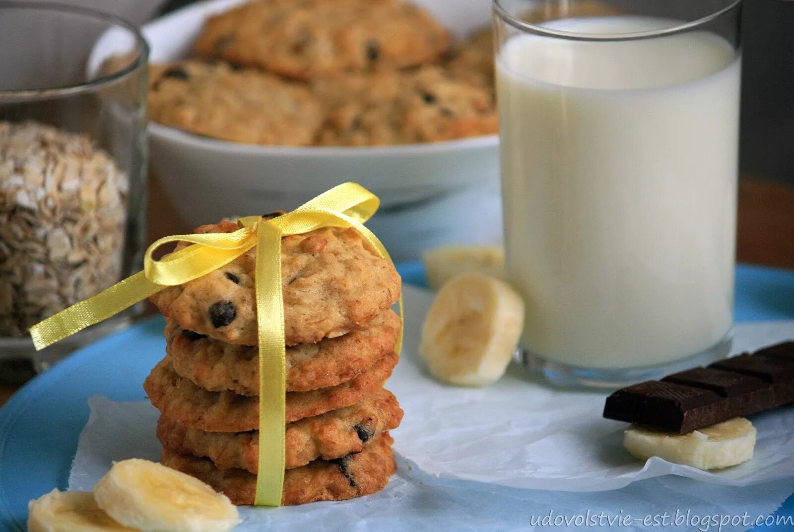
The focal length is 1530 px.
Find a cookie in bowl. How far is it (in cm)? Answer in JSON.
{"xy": [403, 109], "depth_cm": 57.7}
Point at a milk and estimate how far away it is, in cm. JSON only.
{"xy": [620, 190], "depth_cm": 45.6}
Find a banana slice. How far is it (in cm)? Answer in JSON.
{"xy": [696, 444], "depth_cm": 41.4}
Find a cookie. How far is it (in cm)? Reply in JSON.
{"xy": [246, 407], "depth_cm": 40.0}
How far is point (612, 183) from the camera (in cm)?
45.5
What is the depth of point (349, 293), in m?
0.401
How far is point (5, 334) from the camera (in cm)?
49.7
